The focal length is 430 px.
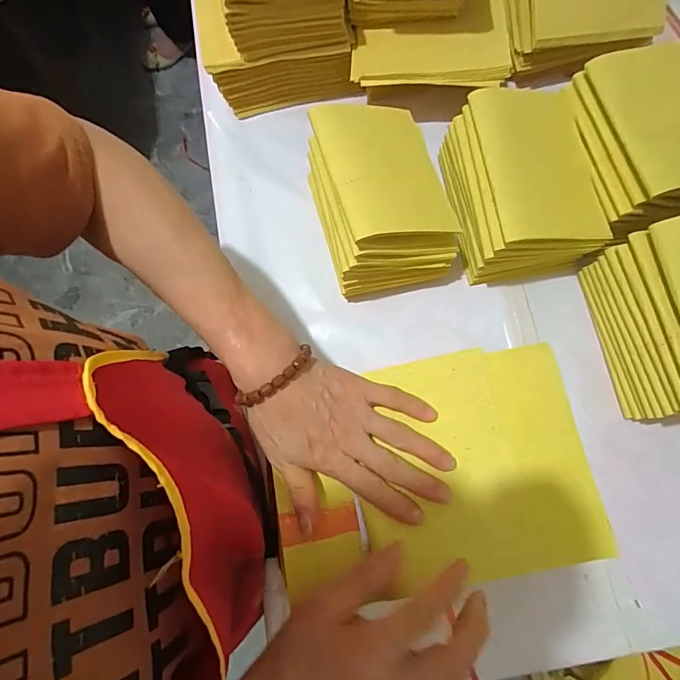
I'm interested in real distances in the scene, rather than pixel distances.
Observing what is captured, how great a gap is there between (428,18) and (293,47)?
151mm

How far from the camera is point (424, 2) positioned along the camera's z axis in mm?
455

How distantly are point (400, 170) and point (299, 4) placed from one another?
0.194 m

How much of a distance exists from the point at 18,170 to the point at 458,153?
388mm

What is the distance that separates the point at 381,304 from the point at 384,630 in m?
0.318

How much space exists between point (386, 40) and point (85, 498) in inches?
21.09

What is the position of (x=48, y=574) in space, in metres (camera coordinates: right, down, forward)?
(-0.105, 0.085, 0.157)

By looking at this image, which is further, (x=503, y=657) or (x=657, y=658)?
(x=657, y=658)

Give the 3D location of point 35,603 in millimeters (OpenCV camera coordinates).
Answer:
(-106, 92, 151)

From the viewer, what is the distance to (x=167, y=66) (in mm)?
1704

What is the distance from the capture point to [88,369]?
0.612 feet

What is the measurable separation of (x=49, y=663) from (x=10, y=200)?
20.0cm

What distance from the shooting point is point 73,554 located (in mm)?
166

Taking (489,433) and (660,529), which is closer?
(489,433)

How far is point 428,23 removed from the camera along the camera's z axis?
18.98 inches

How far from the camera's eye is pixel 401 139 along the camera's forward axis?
42.4 centimetres

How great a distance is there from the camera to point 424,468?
30.5 centimetres

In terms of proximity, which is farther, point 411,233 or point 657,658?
point 657,658

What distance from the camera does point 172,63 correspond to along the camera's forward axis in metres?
1.698

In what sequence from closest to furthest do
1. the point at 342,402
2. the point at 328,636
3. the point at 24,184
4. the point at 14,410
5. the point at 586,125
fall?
the point at 14,410
the point at 24,184
the point at 328,636
the point at 342,402
the point at 586,125

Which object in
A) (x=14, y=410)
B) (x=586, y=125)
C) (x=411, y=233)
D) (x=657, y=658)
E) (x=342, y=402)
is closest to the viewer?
(x=14, y=410)

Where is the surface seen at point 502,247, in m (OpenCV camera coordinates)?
(0.148, -0.084, 0.395)

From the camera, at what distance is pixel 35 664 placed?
0.480 ft
